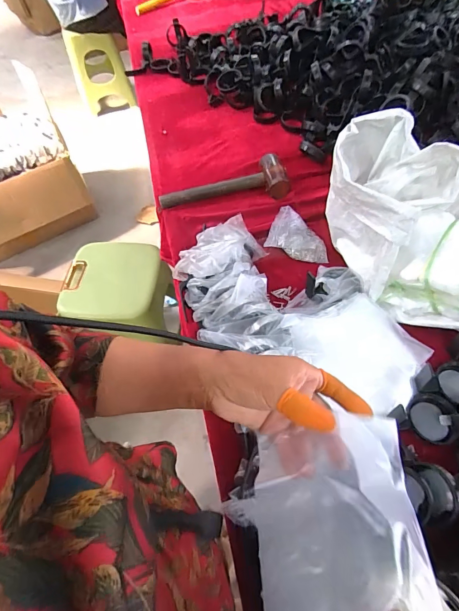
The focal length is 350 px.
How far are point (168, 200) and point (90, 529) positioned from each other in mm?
727

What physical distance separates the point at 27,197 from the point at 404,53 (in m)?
1.48

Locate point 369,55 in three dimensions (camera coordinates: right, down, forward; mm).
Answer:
(351, -627, 881)

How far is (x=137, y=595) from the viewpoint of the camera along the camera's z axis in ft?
0.66

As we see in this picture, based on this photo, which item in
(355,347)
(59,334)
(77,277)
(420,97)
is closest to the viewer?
(59,334)

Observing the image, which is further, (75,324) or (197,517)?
(197,517)

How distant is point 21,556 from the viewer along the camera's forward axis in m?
0.17

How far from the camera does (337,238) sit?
2.252ft

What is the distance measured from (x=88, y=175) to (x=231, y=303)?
1896 mm

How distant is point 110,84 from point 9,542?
287.0 cm

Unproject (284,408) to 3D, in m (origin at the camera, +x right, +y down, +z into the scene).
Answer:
(0.045, 0.084, 0.282)

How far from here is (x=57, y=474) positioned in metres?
0.18

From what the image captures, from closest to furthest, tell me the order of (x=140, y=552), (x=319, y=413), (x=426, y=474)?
1. (x=140, y=552)
2. (x=319, y=413)
3. (x=426, y=474)

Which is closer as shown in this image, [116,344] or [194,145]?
[116,344]

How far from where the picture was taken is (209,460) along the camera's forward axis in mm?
1178

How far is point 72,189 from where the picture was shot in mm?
1587

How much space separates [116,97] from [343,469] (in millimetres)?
2773

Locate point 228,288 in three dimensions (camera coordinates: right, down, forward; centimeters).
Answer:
(-0.2, -2.8, 57.6)

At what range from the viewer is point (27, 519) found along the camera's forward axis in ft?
0.58

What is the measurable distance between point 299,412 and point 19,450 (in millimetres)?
192

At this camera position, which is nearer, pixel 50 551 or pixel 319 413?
pixel 50 551

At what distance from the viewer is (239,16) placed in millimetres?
1382

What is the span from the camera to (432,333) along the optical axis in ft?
1.86
